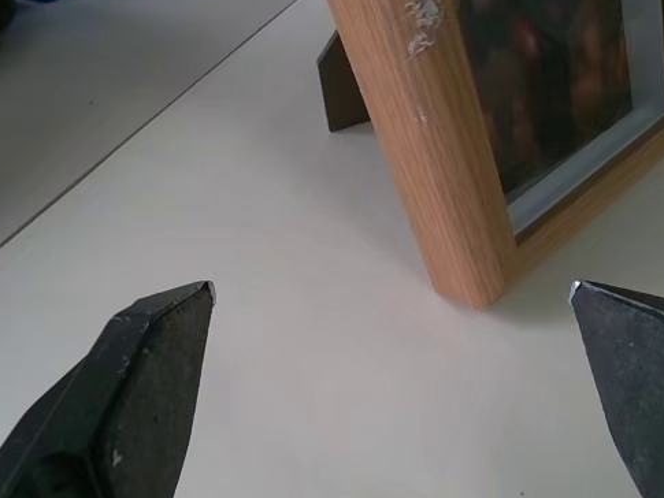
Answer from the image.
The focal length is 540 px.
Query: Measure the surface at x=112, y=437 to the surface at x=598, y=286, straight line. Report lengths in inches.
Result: I get 3 in.
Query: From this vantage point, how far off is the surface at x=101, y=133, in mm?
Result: Around 256 mm.
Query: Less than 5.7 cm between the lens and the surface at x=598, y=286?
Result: Nope
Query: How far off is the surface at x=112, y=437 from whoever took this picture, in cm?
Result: I'd say 6 cm.
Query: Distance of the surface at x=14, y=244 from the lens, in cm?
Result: 22 cm, roughly.
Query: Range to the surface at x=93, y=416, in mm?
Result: Depth: 62 mm.
